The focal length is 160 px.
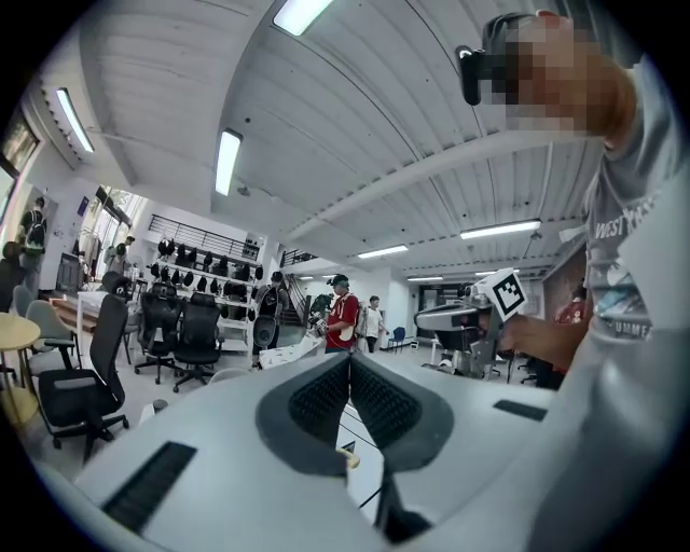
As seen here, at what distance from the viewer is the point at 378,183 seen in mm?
1941

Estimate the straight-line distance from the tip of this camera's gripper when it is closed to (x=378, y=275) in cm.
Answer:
548.7

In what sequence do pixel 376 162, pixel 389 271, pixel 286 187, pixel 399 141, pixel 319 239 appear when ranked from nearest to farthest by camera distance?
1. pixel 399 141
2. pixel 376 162
3. pixel 286 187
4. pixel 319 239
5. pixel 389 271

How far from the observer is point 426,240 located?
3414 mm

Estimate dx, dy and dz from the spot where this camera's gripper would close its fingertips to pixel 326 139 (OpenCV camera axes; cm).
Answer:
(-22.9, -152.0, 132.4)

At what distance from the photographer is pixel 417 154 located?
4.777ft

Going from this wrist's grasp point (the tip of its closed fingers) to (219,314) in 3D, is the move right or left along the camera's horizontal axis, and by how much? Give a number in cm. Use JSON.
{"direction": "left", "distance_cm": 181.7}

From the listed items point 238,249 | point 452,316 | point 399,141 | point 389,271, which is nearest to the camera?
point 452,316

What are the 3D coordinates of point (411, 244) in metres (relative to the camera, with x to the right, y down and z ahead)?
(1.552, -0.777, 3.730)

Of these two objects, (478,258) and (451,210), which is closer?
(451,210)

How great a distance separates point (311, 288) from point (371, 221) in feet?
14.26

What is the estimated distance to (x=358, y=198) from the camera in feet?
7.25

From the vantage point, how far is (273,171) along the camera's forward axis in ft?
6.35

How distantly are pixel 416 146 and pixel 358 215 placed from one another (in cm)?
159.8

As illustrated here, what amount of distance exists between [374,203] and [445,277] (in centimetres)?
383.5

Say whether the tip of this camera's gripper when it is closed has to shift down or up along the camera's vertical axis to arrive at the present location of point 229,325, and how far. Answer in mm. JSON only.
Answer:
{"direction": "down", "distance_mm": 850}

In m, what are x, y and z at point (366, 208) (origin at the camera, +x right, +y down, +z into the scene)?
(0.326, -1.156, 2.640)

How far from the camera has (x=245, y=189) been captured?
1.83 metres

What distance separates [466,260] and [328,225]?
12.871ft

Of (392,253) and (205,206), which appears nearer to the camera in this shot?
(205,206)

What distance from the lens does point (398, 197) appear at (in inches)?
88.43

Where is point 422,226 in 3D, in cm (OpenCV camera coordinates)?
(144.8, -95.4, 290.3)

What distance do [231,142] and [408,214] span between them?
2619 mm

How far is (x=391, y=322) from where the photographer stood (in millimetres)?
5123

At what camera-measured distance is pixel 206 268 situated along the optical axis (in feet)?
7.99

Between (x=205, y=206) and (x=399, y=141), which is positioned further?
(x=205, y=206)

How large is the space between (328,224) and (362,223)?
73.9cm
